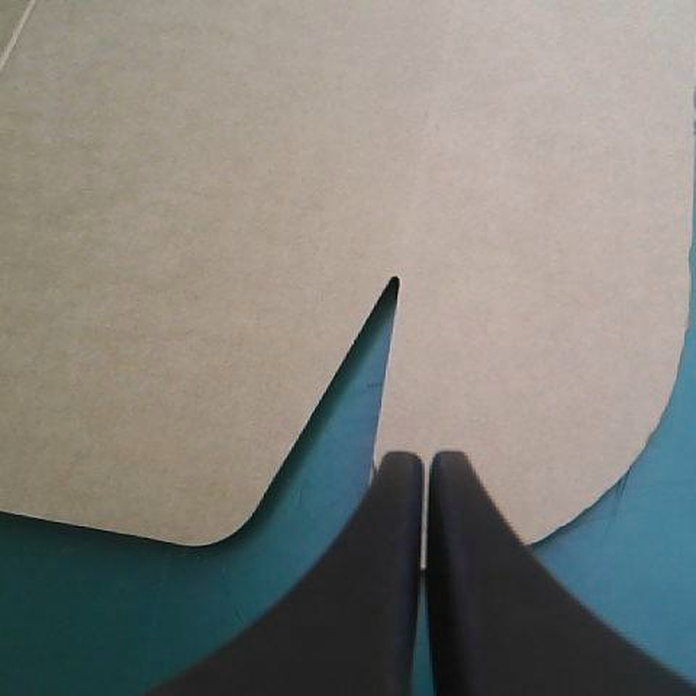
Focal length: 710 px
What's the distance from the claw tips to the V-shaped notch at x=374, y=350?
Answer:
12.1 cm.
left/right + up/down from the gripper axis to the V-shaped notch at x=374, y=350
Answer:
Left by 1.6 cm; down by 2.3 cm.
